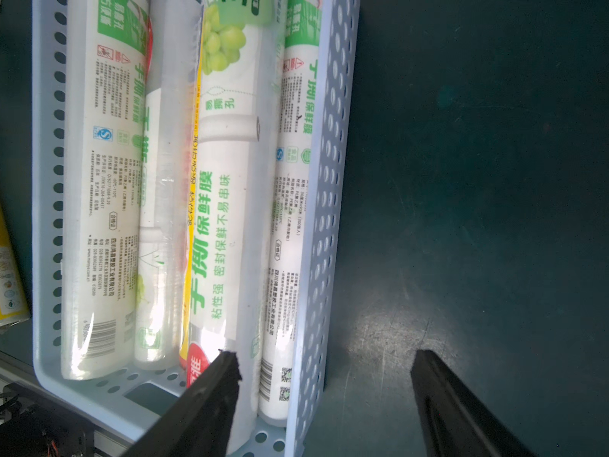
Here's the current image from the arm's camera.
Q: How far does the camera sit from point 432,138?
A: 183 millimetres
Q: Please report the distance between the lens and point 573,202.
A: 154 millimetres
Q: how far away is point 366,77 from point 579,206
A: 165 millimetres
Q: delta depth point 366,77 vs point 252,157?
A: 46 millimetres
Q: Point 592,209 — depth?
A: 150 millimetres
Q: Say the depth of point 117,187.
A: 209 millimetres
